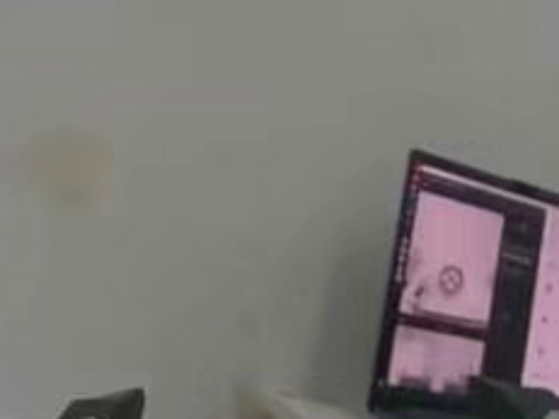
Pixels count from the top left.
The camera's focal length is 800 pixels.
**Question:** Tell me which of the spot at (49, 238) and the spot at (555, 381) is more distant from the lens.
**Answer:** The spot at (555, 381)

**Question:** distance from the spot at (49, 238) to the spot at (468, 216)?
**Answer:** 40.3 cm

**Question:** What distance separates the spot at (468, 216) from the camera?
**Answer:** 79.6 cm

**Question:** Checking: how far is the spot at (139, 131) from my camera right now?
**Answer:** 74.6 cm

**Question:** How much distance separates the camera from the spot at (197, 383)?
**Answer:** 77.2 cm

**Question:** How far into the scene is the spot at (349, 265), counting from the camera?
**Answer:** 83.8 cm

